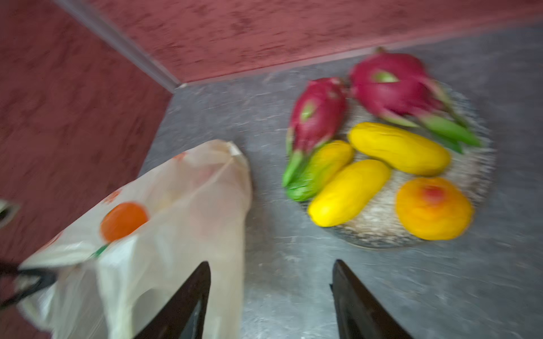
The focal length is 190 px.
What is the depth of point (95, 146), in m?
0.590
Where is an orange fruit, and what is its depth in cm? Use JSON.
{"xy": [127, 217], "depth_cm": 28.5}
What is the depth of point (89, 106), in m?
0.569
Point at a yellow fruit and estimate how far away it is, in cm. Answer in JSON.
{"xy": [344, 197], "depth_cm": 25.9}
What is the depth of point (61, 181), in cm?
53.4
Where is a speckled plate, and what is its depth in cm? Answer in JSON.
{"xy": [376, 230], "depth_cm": 27.0}
